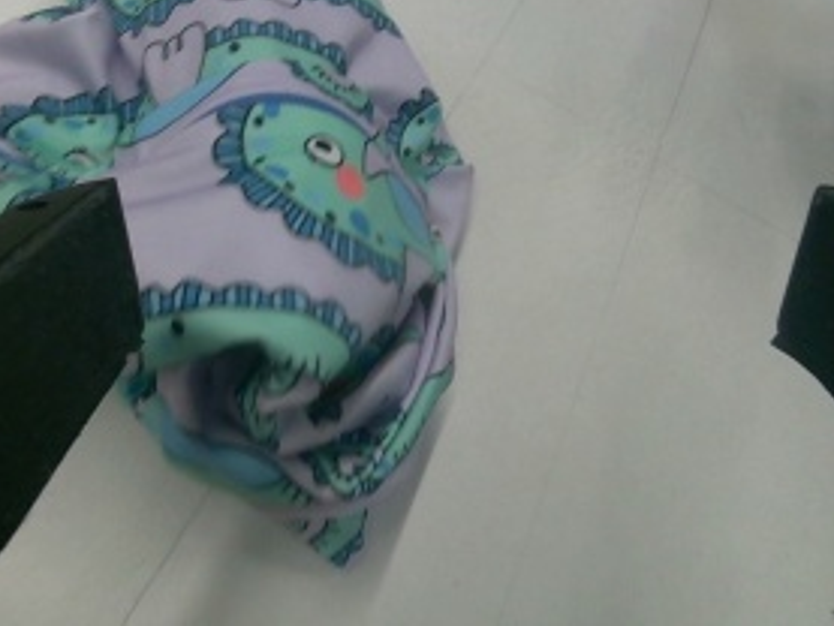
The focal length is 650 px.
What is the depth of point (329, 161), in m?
0.147
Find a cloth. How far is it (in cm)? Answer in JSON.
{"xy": [218, 82], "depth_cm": 15.8}
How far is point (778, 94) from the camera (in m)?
0.351
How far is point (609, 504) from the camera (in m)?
0.213
